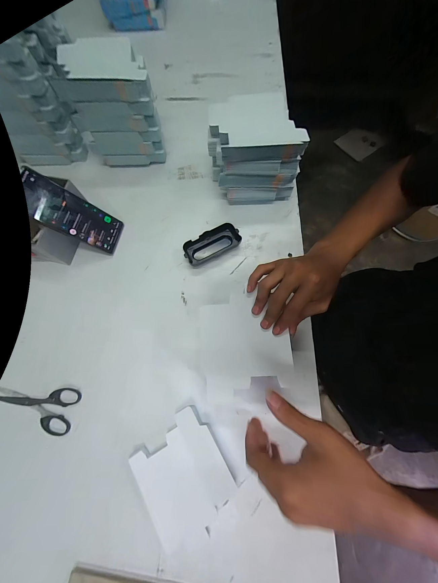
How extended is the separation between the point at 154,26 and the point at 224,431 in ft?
3.573

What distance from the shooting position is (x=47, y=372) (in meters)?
0.365

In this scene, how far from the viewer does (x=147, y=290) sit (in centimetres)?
41.0

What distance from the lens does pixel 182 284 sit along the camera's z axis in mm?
409

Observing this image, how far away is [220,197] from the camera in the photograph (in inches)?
18.25

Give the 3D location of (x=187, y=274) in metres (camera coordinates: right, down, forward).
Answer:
(-0.060, -0.032, 0.413)

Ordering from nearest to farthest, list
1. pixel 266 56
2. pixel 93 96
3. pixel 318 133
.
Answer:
pixel 93 96 → pixel 266 56 → pixel 318 133

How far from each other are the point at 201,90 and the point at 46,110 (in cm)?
40.1

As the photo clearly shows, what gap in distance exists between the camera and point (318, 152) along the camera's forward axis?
4.288 ft

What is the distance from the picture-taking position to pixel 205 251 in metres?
0.419

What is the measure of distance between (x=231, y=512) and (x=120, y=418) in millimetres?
212

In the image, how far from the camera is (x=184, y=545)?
0.292 meters

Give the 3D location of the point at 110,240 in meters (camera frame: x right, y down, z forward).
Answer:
(-0.217, -0.103, 0.425)

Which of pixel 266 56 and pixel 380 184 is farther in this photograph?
pixel 266 56

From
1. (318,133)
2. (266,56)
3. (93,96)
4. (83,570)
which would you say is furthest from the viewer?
(318,133)

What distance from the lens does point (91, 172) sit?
488mm

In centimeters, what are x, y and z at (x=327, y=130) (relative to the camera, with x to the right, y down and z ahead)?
(59.5, -88.8, 117.0)

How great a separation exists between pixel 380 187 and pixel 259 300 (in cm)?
28.0

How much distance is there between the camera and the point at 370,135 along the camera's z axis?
1299 mm

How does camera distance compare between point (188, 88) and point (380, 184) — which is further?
point (188, 88)

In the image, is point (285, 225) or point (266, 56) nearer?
point (285, 225)

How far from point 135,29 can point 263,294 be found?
3.173 feet

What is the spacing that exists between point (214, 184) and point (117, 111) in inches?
8.42
